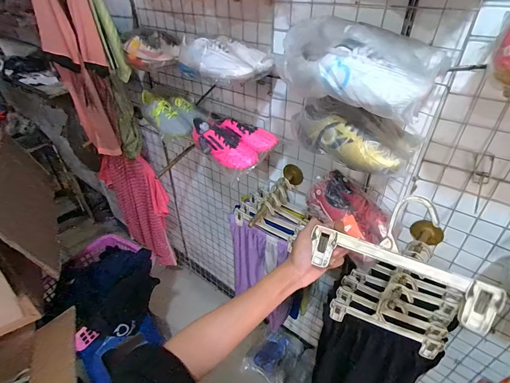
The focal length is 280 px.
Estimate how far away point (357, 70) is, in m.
0.465
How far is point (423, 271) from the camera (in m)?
0.388
